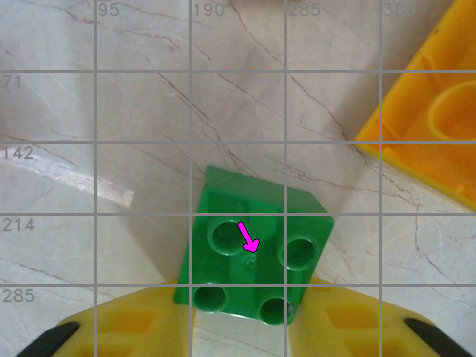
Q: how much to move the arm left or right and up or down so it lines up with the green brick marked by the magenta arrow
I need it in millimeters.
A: right 3, up 28
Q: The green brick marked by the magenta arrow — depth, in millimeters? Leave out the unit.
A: 68
